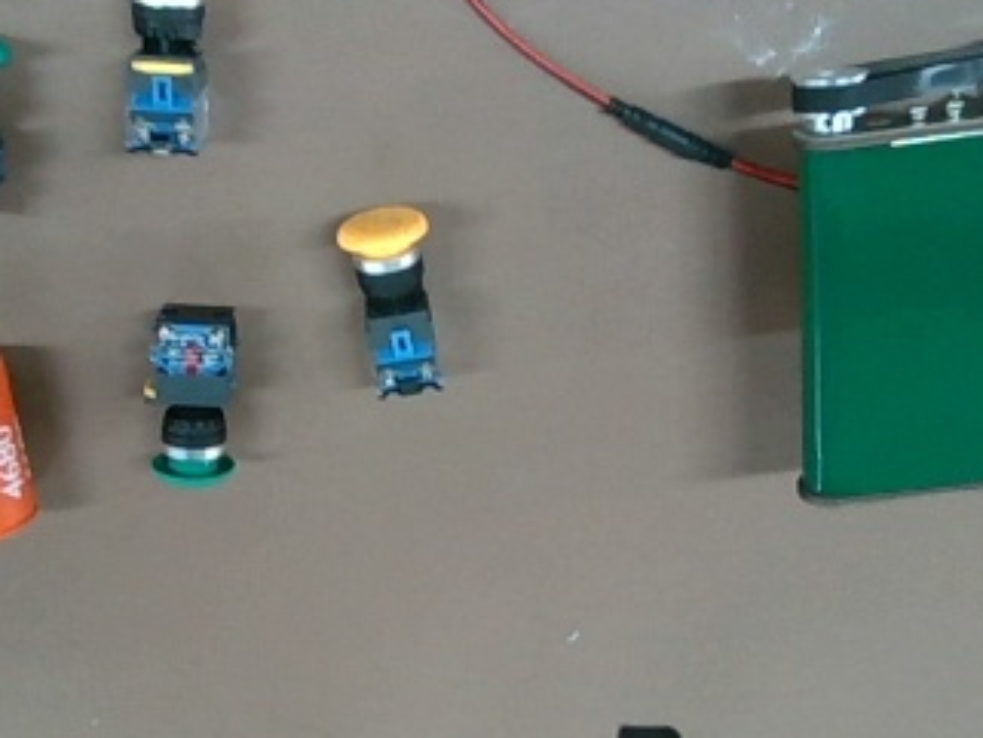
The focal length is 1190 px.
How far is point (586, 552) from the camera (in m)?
0.583
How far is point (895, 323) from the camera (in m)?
0.470
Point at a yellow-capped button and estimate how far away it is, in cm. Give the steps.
Position in the image: (384, 234)
Endpoints: (338, 232), (427, 232)
Span in pixels = 427 - 338 = 89 px
Physical span: about 3.7 cm
Distance = focal length * physical span / span in pixels = 1190 * 3.7 / 89 = 49.5 cm
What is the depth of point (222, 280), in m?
0.539
